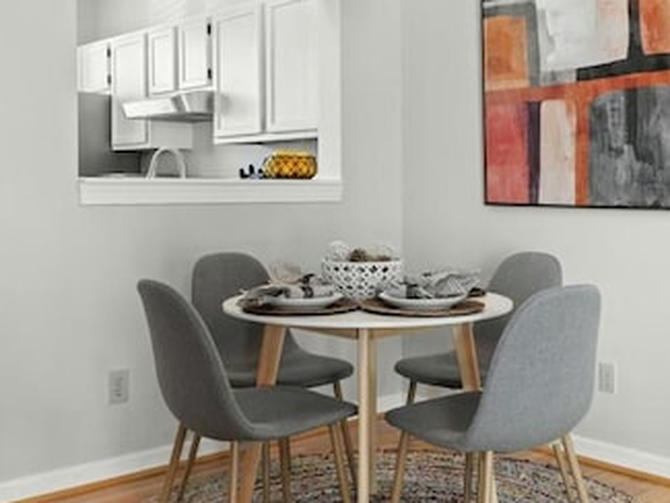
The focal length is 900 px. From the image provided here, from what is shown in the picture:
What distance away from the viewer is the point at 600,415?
344cm

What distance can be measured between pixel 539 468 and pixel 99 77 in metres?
4.35

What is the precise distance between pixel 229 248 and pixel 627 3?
5.92 ft

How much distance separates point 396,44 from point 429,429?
2365mm

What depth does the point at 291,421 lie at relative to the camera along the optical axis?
231 cm

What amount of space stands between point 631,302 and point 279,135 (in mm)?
2063

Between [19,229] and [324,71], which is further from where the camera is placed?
[324,71]

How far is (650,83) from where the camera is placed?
307 cm

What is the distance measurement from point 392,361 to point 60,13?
6.96 ft

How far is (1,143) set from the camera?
3024mm

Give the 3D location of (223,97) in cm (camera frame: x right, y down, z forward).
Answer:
(-62, -86, 503)

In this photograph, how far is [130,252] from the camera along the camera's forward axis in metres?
3.37

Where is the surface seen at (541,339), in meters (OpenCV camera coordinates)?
(0.47, 0.20, 2.05)

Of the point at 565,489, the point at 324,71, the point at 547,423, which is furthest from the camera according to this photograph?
the point at 324,71

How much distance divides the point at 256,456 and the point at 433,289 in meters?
0.77

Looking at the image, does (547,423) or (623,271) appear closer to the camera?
(547,423)

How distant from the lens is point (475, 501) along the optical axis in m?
2.94

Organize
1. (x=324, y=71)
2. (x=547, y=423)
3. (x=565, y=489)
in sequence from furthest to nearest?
(x=324, y=71), (x=565, y=489), (x=547, y=423)

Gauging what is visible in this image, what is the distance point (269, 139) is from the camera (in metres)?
4.74

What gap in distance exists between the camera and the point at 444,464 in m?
3.36

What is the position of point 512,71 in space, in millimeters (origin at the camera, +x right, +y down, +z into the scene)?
(725, -737, 3587)

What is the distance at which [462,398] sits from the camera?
2.48 m
